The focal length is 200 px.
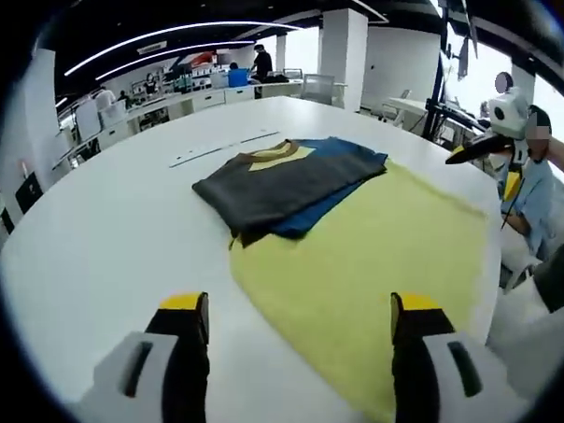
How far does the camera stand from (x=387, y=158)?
0.35 meters

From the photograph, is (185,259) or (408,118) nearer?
(185,259)

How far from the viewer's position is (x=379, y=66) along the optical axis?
11.607 ft

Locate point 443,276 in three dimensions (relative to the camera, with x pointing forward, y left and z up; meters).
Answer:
(0.157, -0.179, -0.075)

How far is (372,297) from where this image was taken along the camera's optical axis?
0.507ft

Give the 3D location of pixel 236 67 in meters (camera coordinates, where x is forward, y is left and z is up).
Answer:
(3.524, 1.101, 3.251)

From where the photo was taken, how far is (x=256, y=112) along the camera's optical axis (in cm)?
70.4

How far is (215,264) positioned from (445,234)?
0.976 feet

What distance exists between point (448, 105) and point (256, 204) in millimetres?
813

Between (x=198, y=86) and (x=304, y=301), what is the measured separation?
19.407ft

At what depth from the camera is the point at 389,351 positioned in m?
0.11

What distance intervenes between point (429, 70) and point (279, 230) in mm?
5206

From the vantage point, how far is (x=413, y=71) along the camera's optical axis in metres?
2.95

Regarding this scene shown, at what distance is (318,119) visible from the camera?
0.60m

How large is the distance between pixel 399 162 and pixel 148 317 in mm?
492

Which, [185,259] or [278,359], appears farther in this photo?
[185,259]

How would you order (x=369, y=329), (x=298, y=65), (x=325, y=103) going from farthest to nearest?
(x=298, y=65), (x=325, y=103), (x=369, y=329)

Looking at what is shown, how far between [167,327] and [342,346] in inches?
4.98

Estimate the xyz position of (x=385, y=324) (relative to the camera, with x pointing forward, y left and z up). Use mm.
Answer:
(133, -87, -99)

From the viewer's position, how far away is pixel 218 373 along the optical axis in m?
0.11

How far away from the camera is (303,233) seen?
21.7 cm

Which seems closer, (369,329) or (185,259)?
(369,329)

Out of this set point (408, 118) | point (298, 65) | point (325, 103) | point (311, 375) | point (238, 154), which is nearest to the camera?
point (311, 375)
